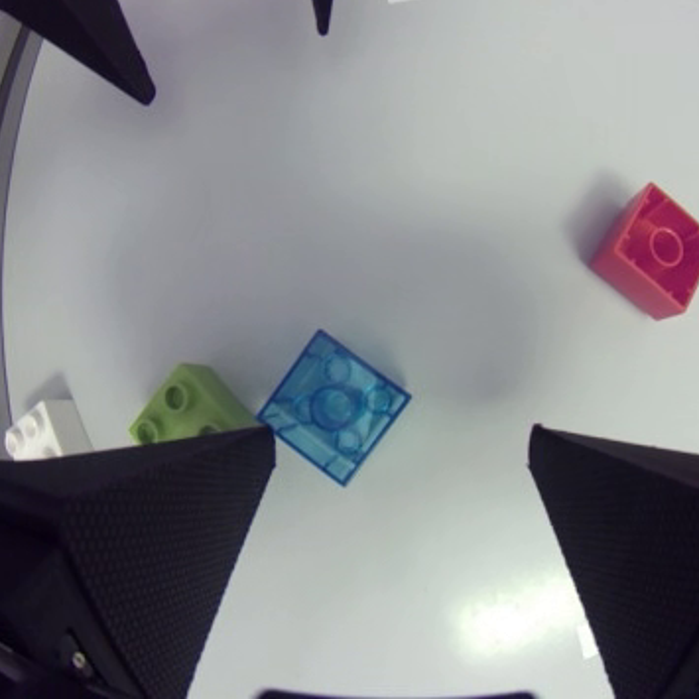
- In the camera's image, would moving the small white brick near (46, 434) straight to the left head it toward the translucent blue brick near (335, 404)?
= no
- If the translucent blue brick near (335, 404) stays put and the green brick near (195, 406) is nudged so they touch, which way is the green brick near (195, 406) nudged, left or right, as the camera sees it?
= right
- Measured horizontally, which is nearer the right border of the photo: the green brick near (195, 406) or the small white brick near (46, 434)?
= the green brick
